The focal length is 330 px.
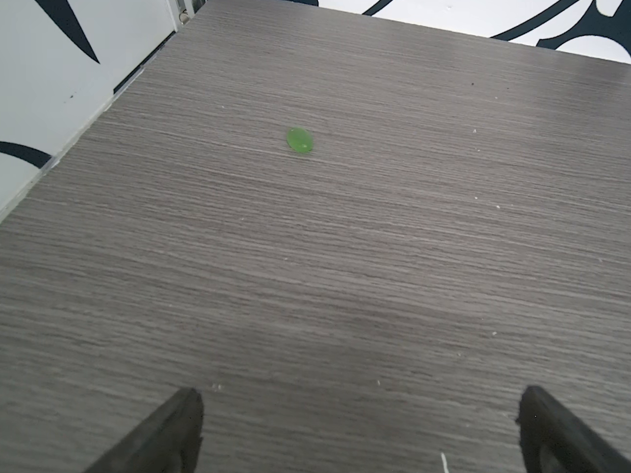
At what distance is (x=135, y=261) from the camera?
19.0 cm

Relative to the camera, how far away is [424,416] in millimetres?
143

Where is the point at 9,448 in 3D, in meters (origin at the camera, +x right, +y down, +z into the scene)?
(-0.115, 0.075, 0.146)

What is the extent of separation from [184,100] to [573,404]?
30.9cm

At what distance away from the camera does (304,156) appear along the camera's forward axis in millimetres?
234

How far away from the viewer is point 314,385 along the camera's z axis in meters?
0.152

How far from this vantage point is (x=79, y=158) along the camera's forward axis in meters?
0.235

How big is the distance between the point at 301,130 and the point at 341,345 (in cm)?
15.4

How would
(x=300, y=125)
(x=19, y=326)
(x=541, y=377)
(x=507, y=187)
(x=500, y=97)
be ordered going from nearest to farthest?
(x=541, y=377)
(x=19, y=326)
(x=507, y=187)
(x=300, y=125)
(x=500, y=97)

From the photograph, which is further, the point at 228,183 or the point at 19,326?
the point at 228,183

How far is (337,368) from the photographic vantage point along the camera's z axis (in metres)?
0.156

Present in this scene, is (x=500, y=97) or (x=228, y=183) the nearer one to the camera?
(x=228, y=183)

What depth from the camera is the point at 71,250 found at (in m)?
0.196

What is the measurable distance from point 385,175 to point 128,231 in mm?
160

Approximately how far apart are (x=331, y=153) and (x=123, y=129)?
0.149 metres

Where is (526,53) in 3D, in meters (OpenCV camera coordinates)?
(0.225, -0.182, 0.316)

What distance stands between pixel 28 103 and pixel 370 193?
27.3cm

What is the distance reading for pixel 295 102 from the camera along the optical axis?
26.9 cm

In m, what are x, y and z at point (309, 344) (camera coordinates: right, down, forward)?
(-0.002, 0.048, 0.162)

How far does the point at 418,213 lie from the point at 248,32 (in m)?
0.254

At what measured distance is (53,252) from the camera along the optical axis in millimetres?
195

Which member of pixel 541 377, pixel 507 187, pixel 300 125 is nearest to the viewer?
pixel 541 377
